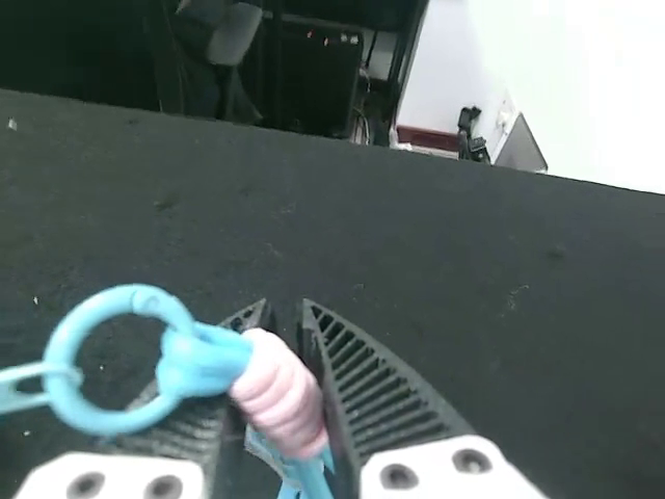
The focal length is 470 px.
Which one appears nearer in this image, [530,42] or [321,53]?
[530,42]

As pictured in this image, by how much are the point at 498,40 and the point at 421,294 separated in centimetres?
146.9

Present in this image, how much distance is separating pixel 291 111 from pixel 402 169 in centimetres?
139.4

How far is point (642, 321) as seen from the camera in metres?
0.29

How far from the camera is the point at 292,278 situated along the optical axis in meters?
0.29

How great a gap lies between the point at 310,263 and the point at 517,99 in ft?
4.17

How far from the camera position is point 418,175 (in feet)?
1.22

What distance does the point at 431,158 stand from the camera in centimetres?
38.9

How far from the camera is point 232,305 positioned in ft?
0.88

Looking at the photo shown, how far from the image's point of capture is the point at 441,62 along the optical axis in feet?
5.40

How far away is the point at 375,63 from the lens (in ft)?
5.82

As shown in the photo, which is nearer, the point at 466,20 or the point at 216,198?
the point at 216,198

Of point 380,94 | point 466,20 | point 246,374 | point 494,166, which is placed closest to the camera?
point 246,374

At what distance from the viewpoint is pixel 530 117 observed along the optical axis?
4.119 feet

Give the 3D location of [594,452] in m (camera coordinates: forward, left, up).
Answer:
(0.230, -0.131, -0.102)

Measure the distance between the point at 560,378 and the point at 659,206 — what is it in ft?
0.69

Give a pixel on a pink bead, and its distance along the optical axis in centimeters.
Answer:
[281, 390], 10.1 centimeters

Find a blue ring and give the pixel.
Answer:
(114,359)

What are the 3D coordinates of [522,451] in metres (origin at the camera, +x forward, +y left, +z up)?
(0.226, -0.093, -0.099)
